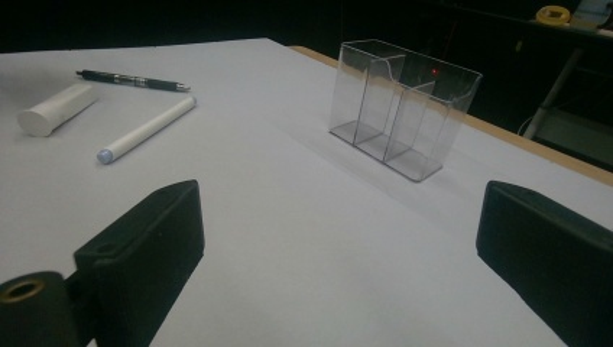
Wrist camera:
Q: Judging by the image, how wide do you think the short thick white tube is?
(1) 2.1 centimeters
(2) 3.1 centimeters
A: 2
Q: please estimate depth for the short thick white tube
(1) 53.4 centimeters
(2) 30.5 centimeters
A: 2
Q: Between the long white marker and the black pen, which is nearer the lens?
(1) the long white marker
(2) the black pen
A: 1
